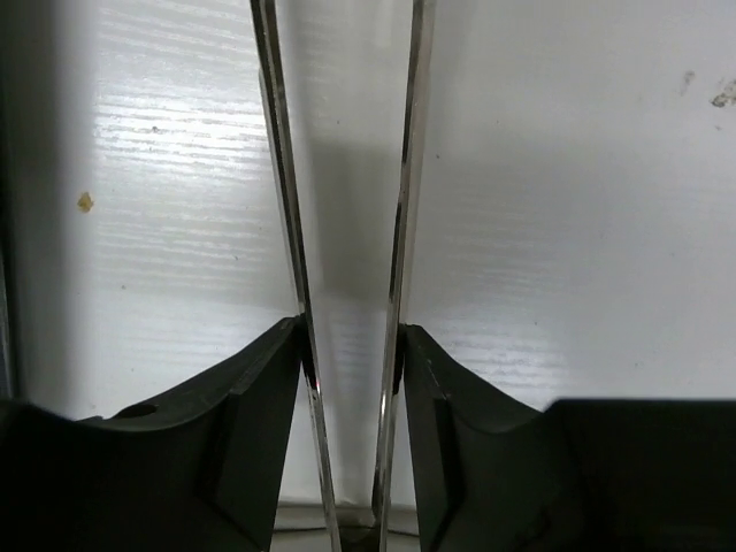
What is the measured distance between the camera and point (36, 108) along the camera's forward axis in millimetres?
133

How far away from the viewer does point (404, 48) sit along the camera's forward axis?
0.428 ft

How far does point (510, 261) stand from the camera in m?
0.156

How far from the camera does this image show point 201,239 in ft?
0.491

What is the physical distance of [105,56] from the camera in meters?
0.129

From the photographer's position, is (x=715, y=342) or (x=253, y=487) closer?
(x=253, y=487)

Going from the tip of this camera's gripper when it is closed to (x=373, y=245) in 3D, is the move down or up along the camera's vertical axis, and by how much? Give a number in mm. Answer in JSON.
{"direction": "up", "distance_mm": 28}

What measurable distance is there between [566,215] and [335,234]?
77mm

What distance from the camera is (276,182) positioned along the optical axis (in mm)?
143

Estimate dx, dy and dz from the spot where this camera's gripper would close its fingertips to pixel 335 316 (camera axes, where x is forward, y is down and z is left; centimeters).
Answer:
(1.2, -0.4, 0.6)

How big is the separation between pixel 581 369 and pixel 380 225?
0.097 m

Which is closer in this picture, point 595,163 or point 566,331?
point 595,163

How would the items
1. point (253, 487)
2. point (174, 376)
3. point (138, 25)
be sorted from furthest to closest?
point (174, 376) → point (138, 25) → point (253, 487)

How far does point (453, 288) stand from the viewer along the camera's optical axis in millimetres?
159

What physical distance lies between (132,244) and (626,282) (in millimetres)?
171

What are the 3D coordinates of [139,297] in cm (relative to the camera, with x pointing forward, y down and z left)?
(15.6, 0.6, 7.9)

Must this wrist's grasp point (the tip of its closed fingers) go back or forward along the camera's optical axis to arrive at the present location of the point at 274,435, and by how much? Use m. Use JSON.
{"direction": "back", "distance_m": 0.037}

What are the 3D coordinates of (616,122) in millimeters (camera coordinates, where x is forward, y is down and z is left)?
(140, -49, -78)

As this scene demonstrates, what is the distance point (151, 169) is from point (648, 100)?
15.6 centimetres

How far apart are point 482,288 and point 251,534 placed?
105mm

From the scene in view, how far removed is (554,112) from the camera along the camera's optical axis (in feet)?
0.454

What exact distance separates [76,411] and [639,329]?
0.216 metres

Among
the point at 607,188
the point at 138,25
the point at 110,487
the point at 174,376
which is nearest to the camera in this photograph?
the point at 110,487

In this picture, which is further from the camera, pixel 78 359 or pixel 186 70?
pixel 78 359

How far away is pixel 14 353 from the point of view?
153 mm

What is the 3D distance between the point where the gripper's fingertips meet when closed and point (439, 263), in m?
0.038

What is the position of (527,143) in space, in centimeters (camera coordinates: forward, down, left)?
(14.1, -4.3, -5.0)
